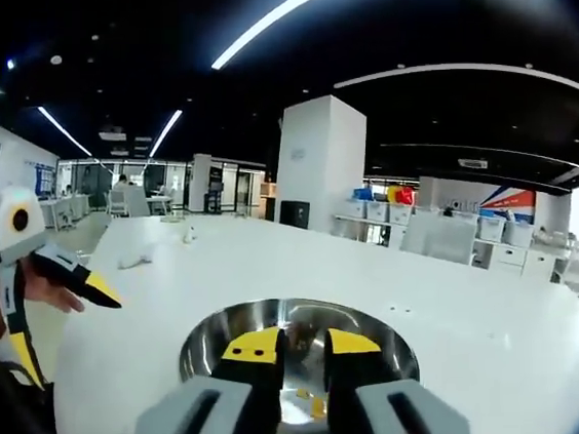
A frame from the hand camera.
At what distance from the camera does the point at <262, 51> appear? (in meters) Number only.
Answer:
2.16
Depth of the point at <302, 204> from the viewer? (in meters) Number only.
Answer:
2.93
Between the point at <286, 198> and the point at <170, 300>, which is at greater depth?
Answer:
point at <286, 198>
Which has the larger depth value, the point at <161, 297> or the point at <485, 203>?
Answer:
point at <485, 203>
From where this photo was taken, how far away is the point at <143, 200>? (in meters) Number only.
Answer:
1.96
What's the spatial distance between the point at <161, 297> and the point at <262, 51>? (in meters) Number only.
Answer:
2.89
